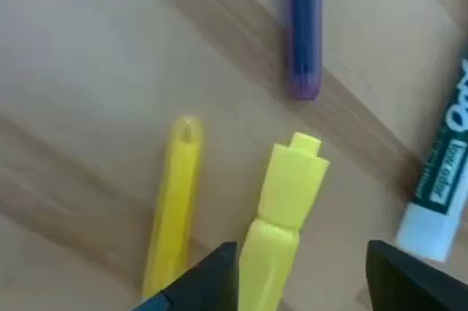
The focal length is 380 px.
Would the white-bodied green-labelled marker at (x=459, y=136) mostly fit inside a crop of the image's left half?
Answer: No.
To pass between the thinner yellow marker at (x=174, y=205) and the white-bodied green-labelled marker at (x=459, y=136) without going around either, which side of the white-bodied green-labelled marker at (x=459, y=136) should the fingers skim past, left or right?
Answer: Left.
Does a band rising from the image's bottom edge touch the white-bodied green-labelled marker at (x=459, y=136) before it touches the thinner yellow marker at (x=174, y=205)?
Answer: No.
